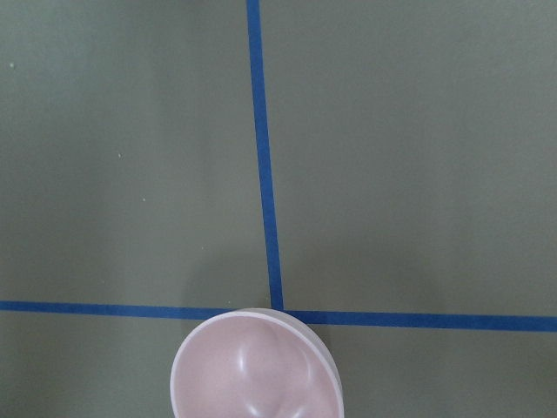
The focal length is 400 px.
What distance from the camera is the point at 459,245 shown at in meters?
0.275

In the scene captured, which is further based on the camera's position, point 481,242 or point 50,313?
point 50,313

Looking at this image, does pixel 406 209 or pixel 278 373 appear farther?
pixel 278 373

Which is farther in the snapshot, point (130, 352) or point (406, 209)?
point (130, 352)

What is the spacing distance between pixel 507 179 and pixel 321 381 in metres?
0.189

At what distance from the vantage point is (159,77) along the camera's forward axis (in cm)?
34.1

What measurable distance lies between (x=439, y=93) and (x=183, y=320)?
27.3 cm

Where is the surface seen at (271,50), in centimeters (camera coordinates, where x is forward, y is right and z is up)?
(30.7, -0.6, 12.0)

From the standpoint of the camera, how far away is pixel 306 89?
30.1cm

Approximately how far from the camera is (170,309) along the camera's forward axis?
0.355 meters

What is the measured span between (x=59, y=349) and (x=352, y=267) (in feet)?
1.007

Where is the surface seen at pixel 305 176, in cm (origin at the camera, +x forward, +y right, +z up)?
(30.6, 2.1, 2.4)

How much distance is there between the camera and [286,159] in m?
0.310

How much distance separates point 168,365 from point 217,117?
222mm

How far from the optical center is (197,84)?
330 mm

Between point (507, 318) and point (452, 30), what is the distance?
0.641ft

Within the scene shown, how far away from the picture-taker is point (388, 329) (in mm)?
295

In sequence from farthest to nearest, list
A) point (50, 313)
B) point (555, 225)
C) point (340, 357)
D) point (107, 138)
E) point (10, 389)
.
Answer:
1. point (10, 389)
2. point (50, 313)
3. point (107, 138)
4. point (340, 357)
5. point (555, 225)

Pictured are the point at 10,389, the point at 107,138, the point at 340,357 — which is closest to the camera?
the point at 340,357

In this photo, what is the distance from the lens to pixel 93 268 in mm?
380

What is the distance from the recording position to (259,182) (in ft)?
1.046

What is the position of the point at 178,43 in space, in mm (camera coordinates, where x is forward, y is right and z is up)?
(333, -83, 136)

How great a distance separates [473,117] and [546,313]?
5.42 inches
